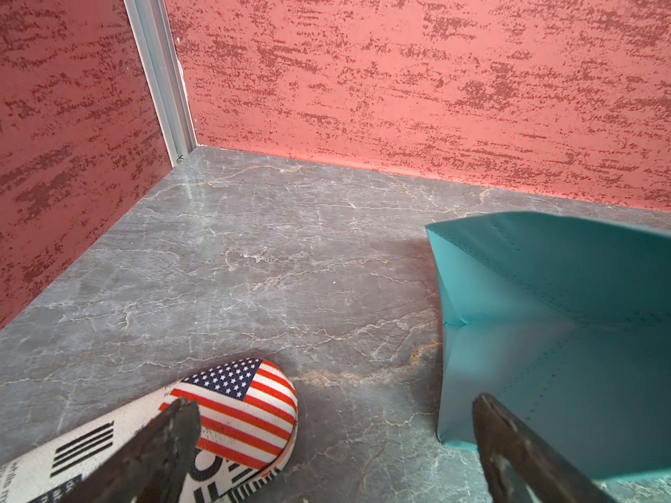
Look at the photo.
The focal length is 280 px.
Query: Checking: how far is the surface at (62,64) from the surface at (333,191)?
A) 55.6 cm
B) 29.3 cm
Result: B) 29.3 cm
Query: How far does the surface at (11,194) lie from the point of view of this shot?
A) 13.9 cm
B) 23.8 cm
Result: B) 23.8 cm
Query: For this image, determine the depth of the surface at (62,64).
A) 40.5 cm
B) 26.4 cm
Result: B) 26.4 cm
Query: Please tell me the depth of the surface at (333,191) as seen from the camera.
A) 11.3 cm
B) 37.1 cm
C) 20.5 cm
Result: B) 37.1 cm
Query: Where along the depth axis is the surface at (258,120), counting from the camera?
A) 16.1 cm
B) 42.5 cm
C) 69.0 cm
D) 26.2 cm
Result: B) 42.5 cm
